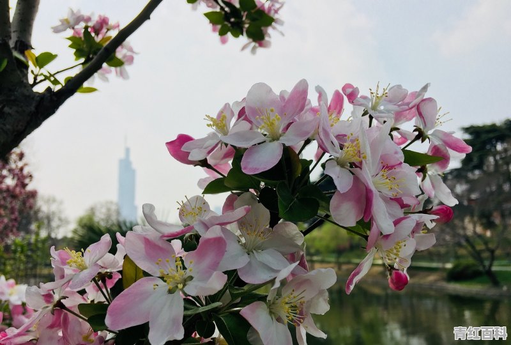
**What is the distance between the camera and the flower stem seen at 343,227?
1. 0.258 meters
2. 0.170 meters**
1

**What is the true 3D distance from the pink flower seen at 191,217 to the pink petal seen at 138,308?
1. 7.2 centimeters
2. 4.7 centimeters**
2

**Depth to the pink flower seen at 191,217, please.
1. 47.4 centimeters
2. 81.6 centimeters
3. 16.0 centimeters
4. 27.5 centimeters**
4

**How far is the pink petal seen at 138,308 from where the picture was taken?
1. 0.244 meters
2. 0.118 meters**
1

